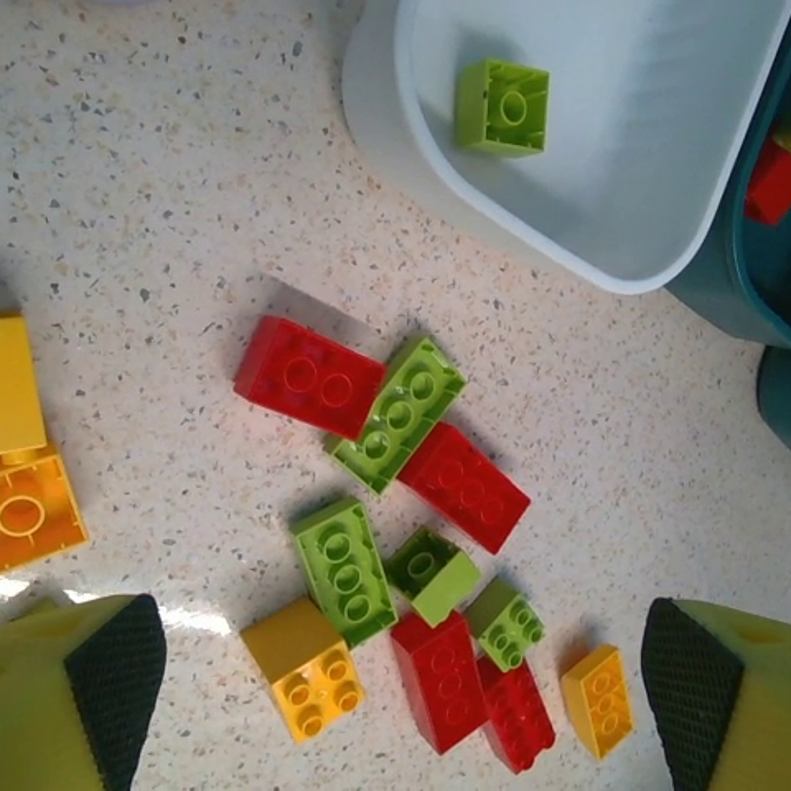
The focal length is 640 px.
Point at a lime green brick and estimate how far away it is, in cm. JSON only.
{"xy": [432, 572], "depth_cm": 27.9}
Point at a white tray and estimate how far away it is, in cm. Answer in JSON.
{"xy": [655, 78], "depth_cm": 29.3}
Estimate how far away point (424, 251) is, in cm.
27.5
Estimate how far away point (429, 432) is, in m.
0.276
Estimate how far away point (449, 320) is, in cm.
28.8
